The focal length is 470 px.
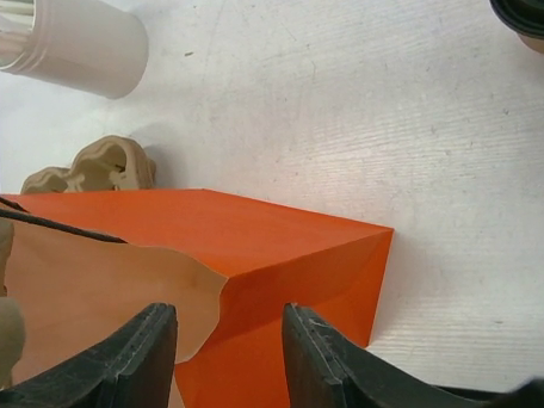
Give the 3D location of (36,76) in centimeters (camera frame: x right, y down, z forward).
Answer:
(-24.9, -13.5, 48.3)

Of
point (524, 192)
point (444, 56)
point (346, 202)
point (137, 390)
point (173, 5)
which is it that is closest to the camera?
point (137, 390)

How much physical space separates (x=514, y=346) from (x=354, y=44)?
288mm

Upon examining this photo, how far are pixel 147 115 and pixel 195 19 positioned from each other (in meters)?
0.12

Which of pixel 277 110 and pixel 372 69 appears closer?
pixel 372 69

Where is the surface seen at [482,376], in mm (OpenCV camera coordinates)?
(170, 140, 385)

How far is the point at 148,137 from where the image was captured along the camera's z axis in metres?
0.56

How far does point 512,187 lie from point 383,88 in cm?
13.4

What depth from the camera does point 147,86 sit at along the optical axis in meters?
0.56

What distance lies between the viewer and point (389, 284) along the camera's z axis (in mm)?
421

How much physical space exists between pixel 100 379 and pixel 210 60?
48.2cm

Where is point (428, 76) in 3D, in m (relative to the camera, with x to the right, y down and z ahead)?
(0.130, -0.106, 0.412)

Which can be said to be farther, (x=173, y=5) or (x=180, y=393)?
(x=173, y=5)

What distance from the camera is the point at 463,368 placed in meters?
0.39

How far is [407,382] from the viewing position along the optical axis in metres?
0.08

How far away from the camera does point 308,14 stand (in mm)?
466

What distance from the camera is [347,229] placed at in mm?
375

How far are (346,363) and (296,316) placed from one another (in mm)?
36

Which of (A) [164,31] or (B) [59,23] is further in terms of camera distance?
(A) [164,31]

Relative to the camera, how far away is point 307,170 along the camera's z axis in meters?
0.46

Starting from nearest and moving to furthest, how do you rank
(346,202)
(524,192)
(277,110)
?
(524,192) → (346,202) → (277,110)

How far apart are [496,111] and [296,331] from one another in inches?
13.03

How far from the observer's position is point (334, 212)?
0.45 metres
